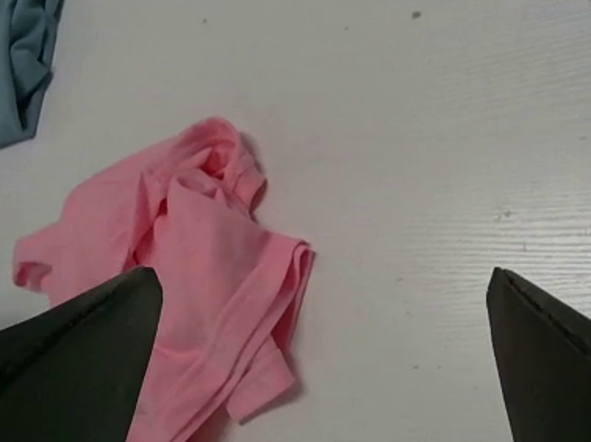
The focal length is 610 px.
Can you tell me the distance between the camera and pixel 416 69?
1.304 ft

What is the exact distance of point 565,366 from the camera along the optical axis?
95mm

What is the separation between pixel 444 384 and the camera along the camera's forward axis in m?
0.335

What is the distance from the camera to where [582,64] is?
0.333m

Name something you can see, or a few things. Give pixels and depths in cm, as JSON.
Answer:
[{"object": "pink shirt", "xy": [218, 283], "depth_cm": 38.6}]

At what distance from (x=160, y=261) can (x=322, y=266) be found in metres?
0.111

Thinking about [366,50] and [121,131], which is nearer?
[366,50]

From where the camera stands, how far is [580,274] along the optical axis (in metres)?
0.306

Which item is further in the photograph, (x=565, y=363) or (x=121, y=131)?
(x=121, y=131)

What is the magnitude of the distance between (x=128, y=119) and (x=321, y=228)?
0.248 metres

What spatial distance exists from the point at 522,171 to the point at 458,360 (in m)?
0.112

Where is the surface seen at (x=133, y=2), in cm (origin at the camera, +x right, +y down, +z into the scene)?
(-15.8, -21.4, 61.0)

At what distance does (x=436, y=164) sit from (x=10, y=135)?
47.3cm

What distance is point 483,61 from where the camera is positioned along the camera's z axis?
0.370 metres

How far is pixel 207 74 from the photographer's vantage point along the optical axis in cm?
51.8

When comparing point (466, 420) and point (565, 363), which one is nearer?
point (565, 363)

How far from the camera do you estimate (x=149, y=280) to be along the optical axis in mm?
144

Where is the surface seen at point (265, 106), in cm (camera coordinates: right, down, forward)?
(-2.3, -8.7, 46.9)
